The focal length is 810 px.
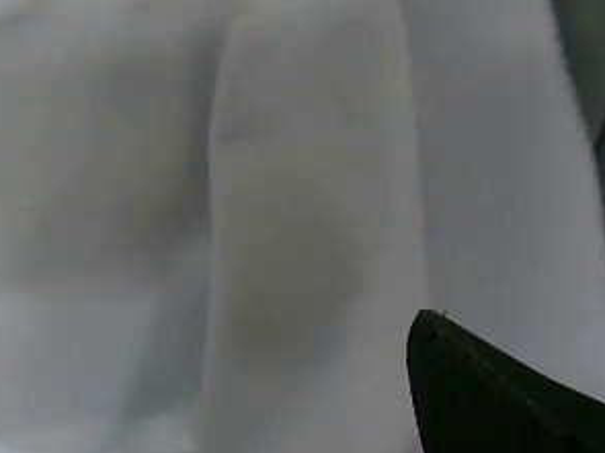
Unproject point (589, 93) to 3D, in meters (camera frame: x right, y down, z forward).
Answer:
(0.061, -0.029, 0.181)

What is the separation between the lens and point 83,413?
190 millimetres

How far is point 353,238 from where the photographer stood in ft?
0.57

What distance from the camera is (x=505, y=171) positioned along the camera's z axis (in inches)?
7.16

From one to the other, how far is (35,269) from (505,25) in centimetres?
11.6

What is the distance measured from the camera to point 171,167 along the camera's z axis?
0.18 meters

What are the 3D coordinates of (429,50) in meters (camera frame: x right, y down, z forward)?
(0.026, -0.037, 0.172)

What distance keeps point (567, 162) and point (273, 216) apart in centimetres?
6.5

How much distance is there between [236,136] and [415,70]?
4.0 centimetres

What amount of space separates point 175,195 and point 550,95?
8.3 centimetres

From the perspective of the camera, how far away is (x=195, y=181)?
0.583ft

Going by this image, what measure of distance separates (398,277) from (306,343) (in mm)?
25

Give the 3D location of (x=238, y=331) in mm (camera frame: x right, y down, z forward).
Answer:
(-14, 22, 173)

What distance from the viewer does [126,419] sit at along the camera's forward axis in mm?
194

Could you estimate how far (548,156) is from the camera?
182 mm

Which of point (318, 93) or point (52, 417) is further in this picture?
point (52, 417)

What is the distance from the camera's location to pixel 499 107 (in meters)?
0.18

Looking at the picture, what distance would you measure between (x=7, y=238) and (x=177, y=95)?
0.170 ft

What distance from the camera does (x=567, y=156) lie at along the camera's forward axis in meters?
0.18
